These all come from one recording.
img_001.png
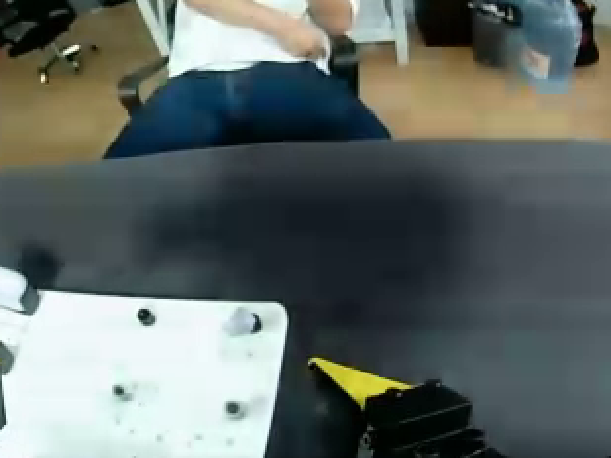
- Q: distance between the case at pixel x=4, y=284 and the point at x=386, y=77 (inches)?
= 68.5
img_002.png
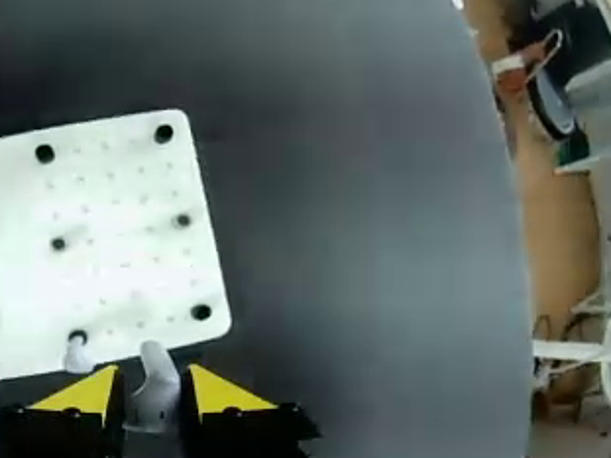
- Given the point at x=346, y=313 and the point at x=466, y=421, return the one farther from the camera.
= point at x=466, y=421
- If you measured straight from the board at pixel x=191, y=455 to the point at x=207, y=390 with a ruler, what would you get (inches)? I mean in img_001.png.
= 1.8
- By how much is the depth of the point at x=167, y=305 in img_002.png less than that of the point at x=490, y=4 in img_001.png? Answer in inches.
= 51.8
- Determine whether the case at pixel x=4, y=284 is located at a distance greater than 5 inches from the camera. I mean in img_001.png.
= Yep
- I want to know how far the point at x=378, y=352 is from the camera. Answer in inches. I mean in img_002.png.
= 13.1
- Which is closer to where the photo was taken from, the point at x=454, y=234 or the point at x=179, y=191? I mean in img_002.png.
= point at x=179, y=191
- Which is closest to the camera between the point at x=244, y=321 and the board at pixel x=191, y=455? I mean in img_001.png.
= board at pixel x=191, y=455
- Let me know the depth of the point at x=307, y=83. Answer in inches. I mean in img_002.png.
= 13.1
